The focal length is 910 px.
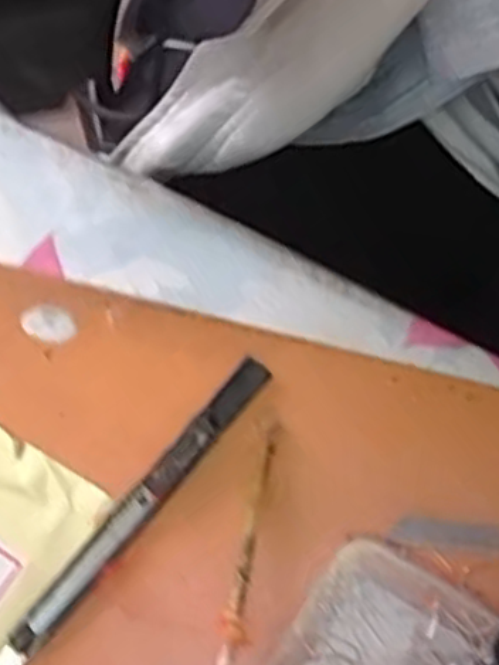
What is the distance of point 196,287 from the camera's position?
333mm

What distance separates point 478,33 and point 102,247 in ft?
0.488

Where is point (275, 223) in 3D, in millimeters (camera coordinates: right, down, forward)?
(14, -56, 481)

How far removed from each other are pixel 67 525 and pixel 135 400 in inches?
1.95

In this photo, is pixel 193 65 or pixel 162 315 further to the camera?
pixel 193 65

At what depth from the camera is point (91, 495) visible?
313 mm

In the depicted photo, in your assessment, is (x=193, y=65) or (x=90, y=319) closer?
(x=90, y=319)

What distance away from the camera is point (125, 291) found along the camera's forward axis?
0.335m

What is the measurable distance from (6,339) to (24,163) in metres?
0.069

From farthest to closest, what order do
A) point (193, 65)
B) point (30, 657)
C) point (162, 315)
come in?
point (193, 65) → point (162, 315) → point (30, 657)

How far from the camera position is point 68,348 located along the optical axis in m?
0.329

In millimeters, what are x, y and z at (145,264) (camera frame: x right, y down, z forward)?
(-38, -25, 337)

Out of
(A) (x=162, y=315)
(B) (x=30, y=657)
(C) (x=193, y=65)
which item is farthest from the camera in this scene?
(C) (x=193, y=65)

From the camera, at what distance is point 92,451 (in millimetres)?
317

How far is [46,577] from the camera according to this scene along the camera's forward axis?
0.306 meters

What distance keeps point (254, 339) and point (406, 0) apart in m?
0.121

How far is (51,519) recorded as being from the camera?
31.2cm

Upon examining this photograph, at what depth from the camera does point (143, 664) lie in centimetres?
29.8

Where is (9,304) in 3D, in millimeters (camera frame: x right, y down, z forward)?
(-88, -10, 335)

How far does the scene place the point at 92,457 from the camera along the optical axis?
1.038 feet

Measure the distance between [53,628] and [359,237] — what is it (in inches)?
10.32

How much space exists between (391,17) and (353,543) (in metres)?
0.164

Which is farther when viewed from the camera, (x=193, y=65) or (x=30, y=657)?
(x=193, y=65)
